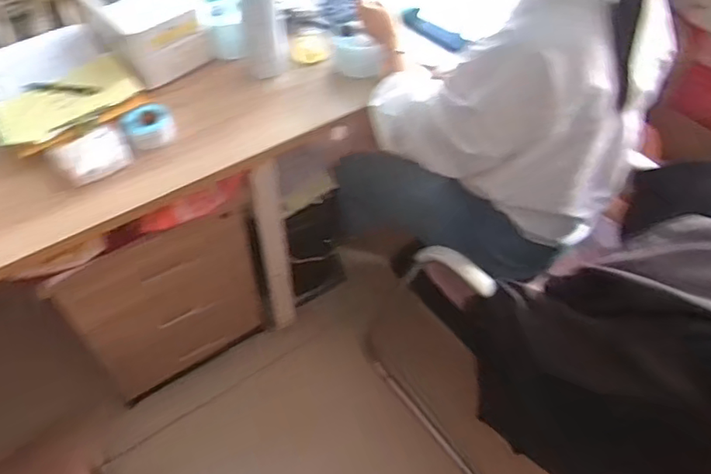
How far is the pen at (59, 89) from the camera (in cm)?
98.4
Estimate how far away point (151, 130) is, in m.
0.941
